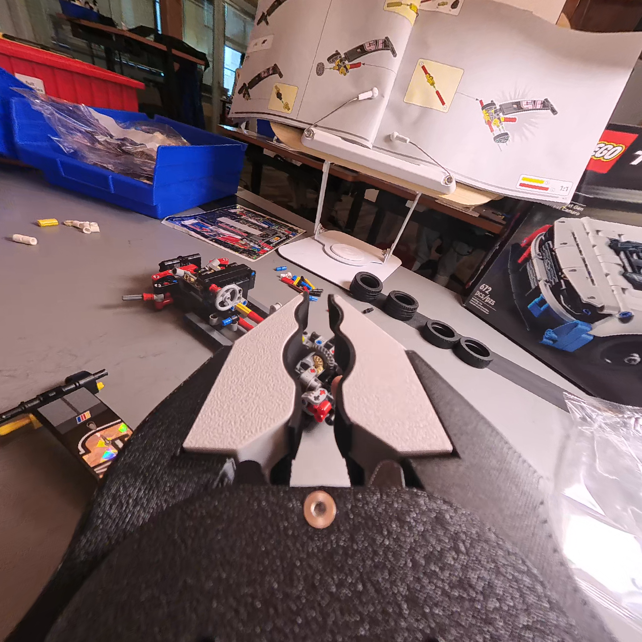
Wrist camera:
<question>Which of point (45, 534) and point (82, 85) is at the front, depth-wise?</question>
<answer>point (45, 534)</answer>
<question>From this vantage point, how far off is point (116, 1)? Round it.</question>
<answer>454 cm</answer>
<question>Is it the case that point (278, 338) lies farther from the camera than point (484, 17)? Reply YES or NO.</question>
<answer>NO</answer>
